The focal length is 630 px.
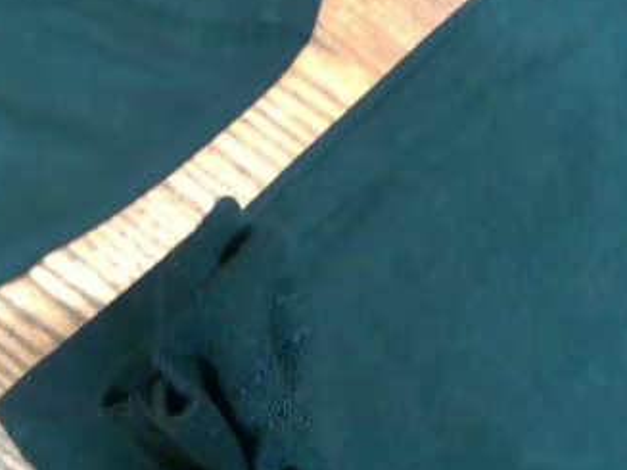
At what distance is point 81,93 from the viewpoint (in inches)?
7.71

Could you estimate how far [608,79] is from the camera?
254 mm

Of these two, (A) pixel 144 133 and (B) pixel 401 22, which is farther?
(B) pixel 401 22

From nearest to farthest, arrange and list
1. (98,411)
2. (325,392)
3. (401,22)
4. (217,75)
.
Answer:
(98,411), (325,392), (217,75), (401,22)

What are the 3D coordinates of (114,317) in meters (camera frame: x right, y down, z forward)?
(-0.061, 0.025, 0.183)

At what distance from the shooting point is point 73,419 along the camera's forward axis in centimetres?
17.0

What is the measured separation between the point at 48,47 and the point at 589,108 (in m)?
0.20

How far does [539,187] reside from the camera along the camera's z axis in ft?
0.76

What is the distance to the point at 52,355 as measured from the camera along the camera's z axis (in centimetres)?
17.6

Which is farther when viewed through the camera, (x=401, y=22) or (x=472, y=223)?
(x=401, y=22)

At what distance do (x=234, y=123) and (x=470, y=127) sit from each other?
3.37 inches

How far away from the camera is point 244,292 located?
19.4cm

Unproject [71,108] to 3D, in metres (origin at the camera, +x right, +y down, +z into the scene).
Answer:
(-0.077, -0.040, 0.194)

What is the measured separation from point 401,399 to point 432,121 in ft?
0.33

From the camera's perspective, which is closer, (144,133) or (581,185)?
(144,133)

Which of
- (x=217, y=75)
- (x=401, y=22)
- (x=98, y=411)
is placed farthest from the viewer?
(x=401, y=22)

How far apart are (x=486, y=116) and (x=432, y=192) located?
1.55 inches

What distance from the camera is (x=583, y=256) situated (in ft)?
0.74

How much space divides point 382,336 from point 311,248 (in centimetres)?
3.7

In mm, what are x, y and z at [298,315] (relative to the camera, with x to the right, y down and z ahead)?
(-5, 26, 197)

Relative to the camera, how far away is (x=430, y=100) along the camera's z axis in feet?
0.77

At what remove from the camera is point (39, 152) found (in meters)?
0.19

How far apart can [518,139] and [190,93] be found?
0.391 ft
